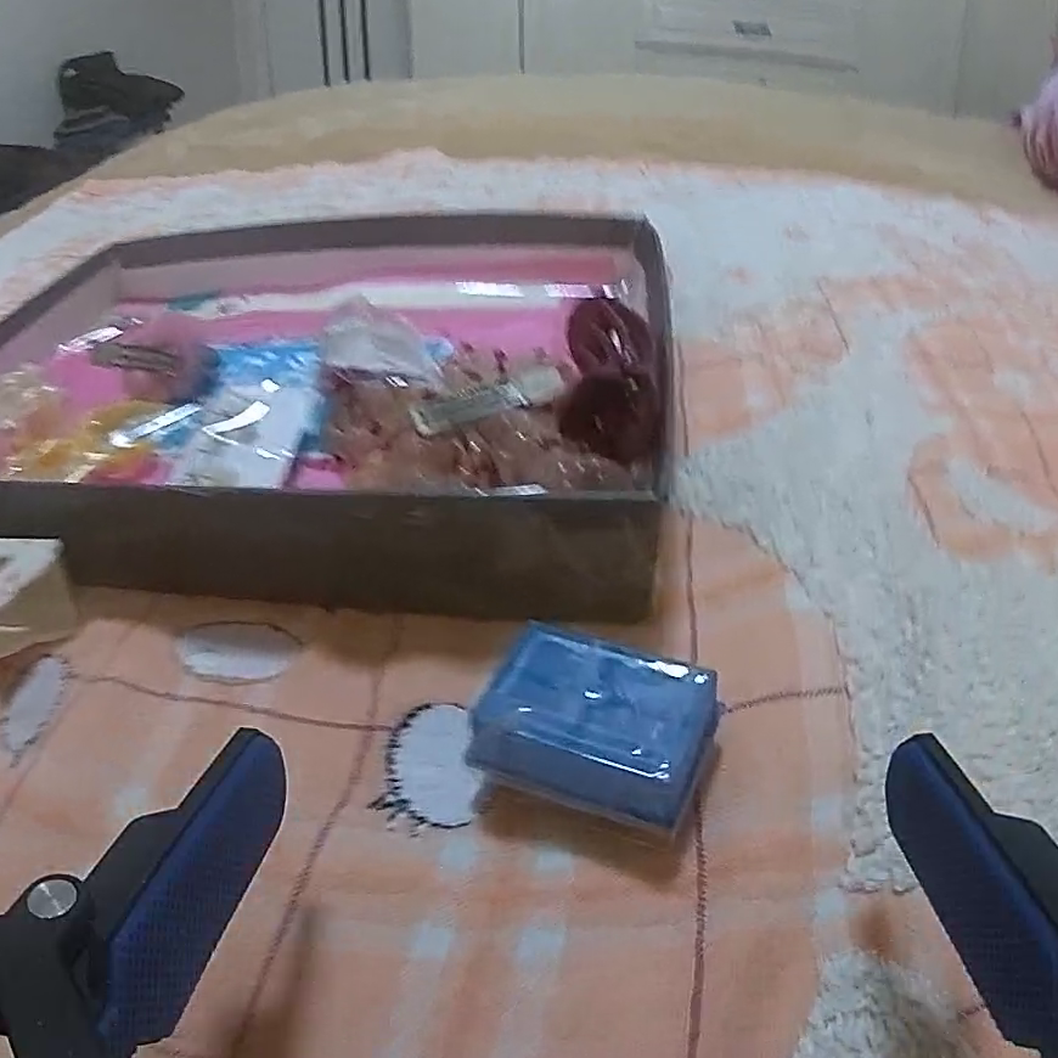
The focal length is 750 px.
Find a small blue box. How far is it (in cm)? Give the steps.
Pixel: (596, 725)
Edges: (488, 687), (706, 760)
Apparent span = √((706 - 488)² + (760 - 687)²) = 230 px
Physical span ≈ 4.3 cm
Distance from the camera = focal length · physical span / apparent span = 750 · 4.3 / 230 = 14.0 cm
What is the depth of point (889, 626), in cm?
17.6
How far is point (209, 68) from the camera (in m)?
2.430
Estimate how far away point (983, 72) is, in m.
2.047
